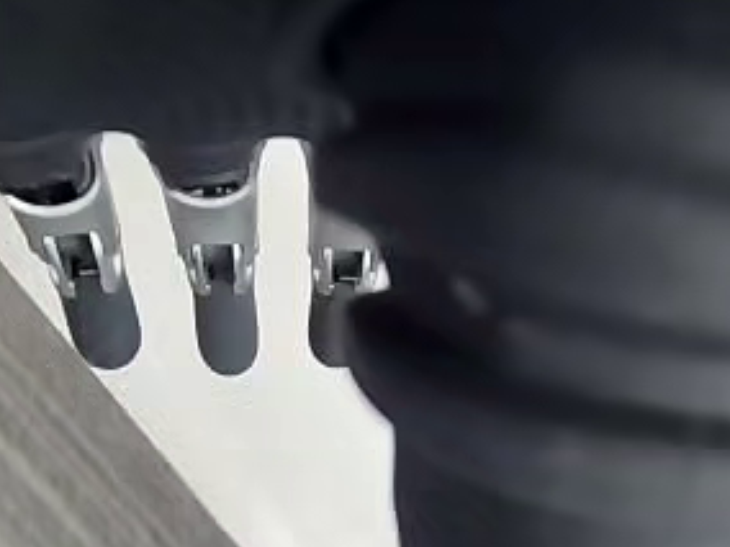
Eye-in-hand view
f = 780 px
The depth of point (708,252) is 4.9cm.
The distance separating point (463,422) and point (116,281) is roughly 12.7cm.
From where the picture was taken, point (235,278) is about 17.7cm away.
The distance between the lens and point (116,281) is 17.1cm.
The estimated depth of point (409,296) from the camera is 6.2cm.
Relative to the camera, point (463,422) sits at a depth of 6.1cm.
